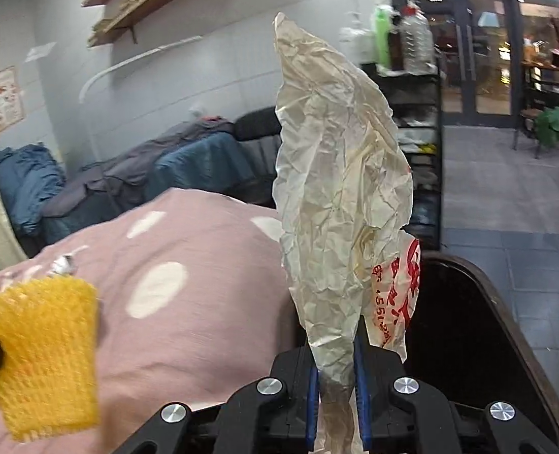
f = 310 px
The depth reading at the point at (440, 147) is 1.9 feet.
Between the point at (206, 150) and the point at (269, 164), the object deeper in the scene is the point at (269, 164).
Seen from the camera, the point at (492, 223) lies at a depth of 5.0 feet.
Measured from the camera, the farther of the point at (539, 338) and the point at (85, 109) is the point at (85, 109).
